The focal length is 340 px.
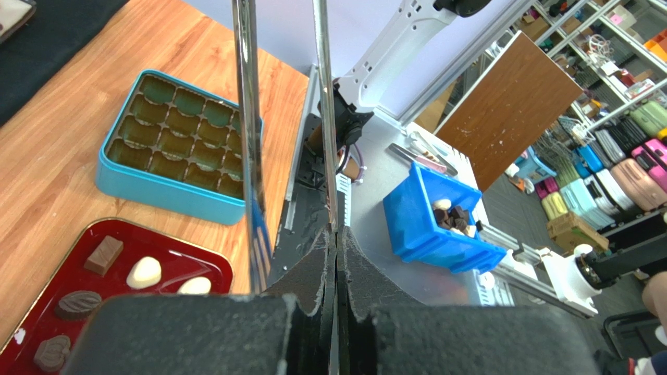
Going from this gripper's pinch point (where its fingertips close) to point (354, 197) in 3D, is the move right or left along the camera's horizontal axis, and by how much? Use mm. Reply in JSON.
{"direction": "right", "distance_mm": 33}

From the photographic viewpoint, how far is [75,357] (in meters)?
0.030

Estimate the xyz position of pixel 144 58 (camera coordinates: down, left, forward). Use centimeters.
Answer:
(-21.8, 31.9, 55.2)

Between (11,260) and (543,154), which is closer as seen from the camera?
(11,260)

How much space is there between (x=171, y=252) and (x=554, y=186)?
13.849 feet

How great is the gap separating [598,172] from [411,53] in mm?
3887

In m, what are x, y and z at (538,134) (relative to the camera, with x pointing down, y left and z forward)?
(-0.421, -1.497, 2.516)

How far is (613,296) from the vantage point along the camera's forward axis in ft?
10.545

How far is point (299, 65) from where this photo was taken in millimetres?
853

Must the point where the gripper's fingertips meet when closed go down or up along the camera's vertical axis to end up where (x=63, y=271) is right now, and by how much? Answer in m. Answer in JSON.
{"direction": "down", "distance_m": 0.059}

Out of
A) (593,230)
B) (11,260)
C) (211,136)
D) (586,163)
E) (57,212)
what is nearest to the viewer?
(11,260)

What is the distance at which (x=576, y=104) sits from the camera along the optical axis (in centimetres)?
393.4

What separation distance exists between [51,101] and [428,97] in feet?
2.535

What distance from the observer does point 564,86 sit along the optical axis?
2.319 meters

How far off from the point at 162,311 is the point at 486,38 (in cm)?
88.9

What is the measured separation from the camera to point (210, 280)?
408 mm

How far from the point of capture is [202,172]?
442mm

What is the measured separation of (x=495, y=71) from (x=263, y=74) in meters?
2.007

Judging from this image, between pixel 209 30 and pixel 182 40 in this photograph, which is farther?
pixel 209 30

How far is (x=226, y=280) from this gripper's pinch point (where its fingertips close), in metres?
0.311

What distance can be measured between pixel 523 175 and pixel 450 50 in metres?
3.350

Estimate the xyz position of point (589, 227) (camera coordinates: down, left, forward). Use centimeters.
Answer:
(36.7, -252.7, 336.6)

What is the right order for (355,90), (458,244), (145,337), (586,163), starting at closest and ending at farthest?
(145,337), (355,90), (458,244), (586,163)

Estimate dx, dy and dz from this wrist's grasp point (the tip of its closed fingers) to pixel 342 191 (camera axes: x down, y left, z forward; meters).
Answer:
(-0.018, -0.008, 0.494)

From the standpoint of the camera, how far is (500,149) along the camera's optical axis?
257.1 cm

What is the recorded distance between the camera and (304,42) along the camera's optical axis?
811 millimetres

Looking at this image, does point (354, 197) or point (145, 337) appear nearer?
point (145, 337)
